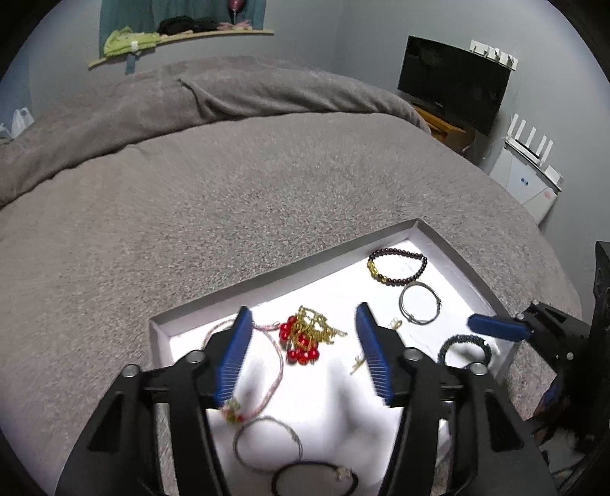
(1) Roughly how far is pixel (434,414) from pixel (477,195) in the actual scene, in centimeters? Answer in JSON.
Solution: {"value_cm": 49.1}
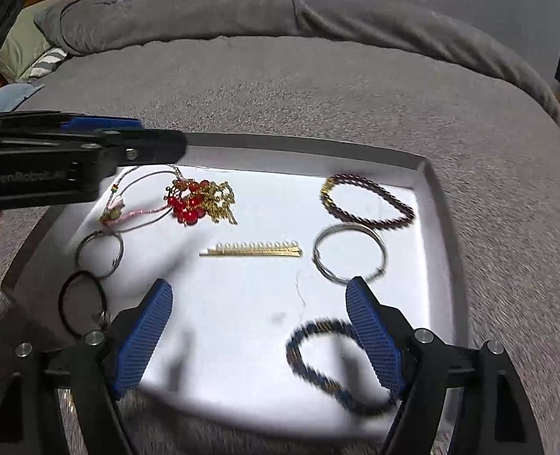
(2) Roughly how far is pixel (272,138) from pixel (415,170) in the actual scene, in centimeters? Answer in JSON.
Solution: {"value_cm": 11.9}
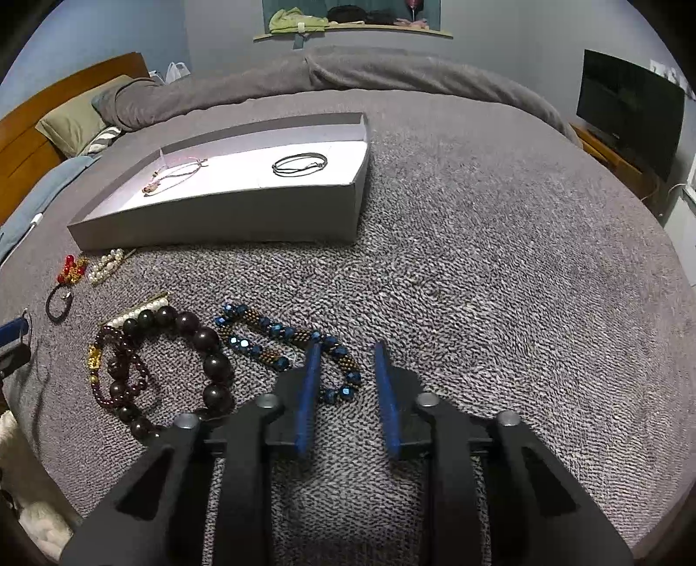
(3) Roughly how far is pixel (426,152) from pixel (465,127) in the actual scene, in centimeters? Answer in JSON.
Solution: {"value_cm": 16.6}
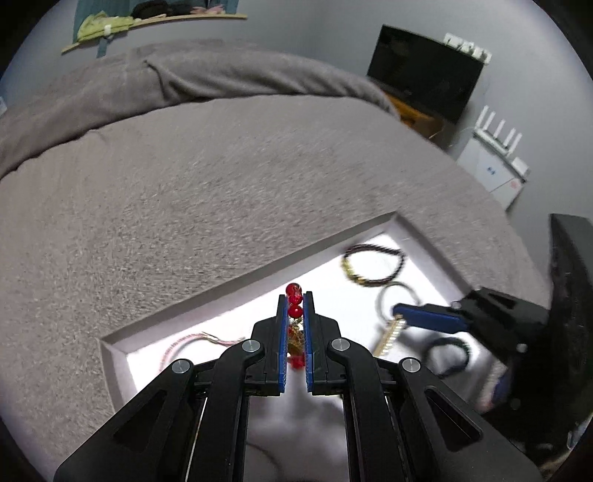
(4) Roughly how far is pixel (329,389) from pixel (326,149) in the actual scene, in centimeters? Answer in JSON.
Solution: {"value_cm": 35.7}
